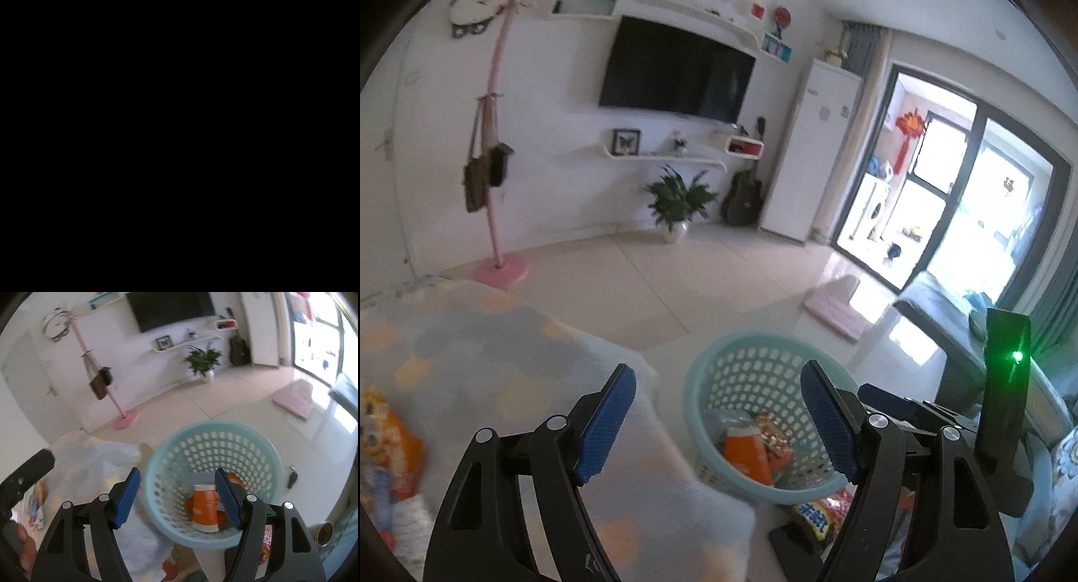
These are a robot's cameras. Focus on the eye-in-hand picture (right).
<question>what depth is the spot at pixel [620, 288] at
Answer in feet. Number only.</question>
<answer>4.6</answer>
<question>Next, the distance between the wall-mounted television at [676, 74] and the spot at pixel [588, 158]. Answer in feet. Number only.</question>
<answer>2.5</answer>
<question>Check whether the potted plant at [680, 199] lies at a greater depth than the yellow-and-red snack packet at [822, 510]. True or false?</question>
<answer>True.</answer>
<question>How do the spot at pixel [610, 146] and the spot at pixel [908, 305] compare, which is closer to the camera?</question>
<answer>spot at pixel [908, 305]</answer>
<question>Determine whether the wall-mounted television at [676, 74] is positioned at a distance of less than 2 feet from the camera. True or false?</question>
<answer>False.</answer>
